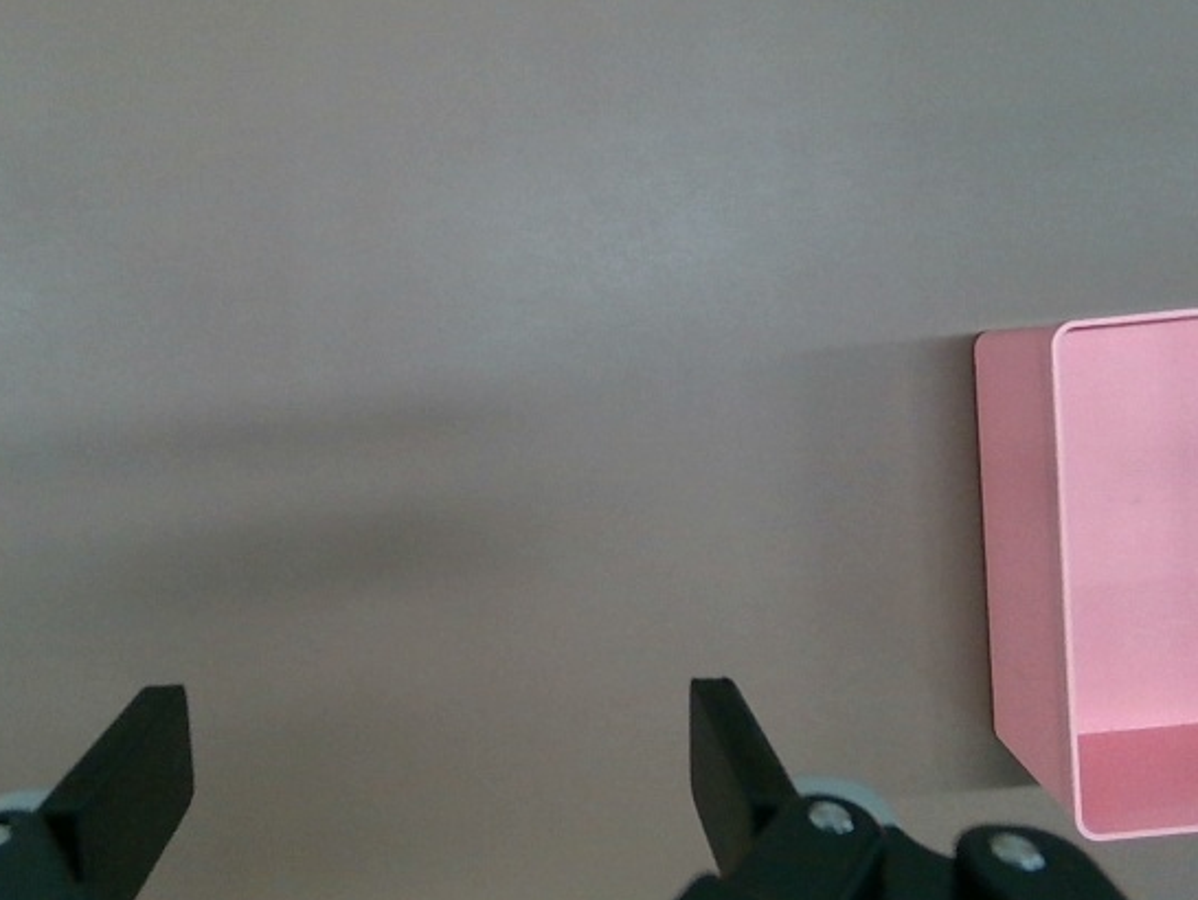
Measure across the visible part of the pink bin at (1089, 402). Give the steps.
Physical size ≈ 32.9 cm
Edges: (1085, 320), (1112, 838)
Apparent size = sqrt((1112 - 1085)^2 + (838 - 320)^2) = 519 px
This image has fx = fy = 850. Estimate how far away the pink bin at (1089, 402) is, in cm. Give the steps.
Depth = focal length * physical size / apparent size = 850 * 32.9 / 519 = 53.9 cm
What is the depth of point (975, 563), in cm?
60.2
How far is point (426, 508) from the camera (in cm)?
60.0
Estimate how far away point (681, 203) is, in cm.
58.2
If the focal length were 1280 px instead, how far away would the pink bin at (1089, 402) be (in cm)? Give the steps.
Depth = focal length * physical size / apparent size = 1280 * 32.9 / 519 = 81.1 cm
